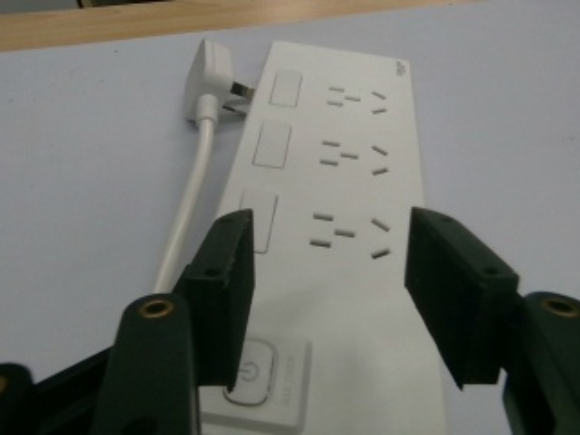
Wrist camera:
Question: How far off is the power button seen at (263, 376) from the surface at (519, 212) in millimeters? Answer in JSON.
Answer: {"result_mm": 161}

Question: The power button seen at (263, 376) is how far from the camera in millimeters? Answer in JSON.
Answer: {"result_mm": 118}

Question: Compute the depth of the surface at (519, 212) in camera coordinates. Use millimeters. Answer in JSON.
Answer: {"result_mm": 203}

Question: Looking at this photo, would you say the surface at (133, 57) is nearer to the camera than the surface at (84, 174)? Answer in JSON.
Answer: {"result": false}

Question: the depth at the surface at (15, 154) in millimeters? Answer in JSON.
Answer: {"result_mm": 197}

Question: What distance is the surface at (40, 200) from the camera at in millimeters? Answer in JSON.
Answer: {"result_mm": 182}

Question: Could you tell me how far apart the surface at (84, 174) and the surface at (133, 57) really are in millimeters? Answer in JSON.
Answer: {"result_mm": 105}

